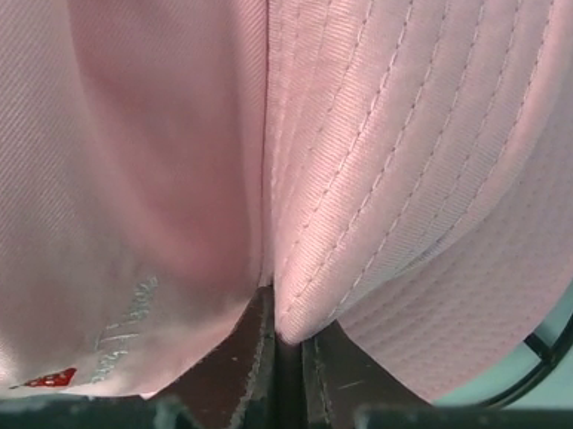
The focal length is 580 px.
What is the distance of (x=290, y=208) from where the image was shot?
0.355 ft

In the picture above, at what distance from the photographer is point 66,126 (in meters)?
0.109

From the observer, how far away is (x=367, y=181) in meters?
0.103

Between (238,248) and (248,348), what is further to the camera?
(238,248)

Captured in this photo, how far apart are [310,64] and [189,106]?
33 mm

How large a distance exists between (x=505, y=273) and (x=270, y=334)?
0.231 feet

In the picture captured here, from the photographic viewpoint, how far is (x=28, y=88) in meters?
0.104

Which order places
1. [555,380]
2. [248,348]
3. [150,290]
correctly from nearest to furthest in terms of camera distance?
[248,348]
[150,290]
[555,380]

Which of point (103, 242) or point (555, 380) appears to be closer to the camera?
point (103, 242)

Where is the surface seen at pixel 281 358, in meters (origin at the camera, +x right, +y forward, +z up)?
(-0.001, 0.105, -0.026)

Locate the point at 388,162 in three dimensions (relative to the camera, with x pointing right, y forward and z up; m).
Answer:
(0.018, 0.103, 0.009)

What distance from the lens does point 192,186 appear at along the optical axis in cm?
13.0

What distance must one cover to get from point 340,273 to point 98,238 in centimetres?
5.0

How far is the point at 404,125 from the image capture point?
0.104 m

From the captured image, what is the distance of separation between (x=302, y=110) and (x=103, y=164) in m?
0.042

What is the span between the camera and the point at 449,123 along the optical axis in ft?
0.350

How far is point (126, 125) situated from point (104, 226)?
0.021 meters

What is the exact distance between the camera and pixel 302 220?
0.347 feet

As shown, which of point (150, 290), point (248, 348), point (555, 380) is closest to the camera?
point (248, 348)

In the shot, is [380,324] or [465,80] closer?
[465,80]

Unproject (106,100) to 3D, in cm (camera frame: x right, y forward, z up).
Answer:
(-3.7, 11.9, 2.3)

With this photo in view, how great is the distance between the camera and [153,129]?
12.5 cm

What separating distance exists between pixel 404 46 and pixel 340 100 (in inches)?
0.58
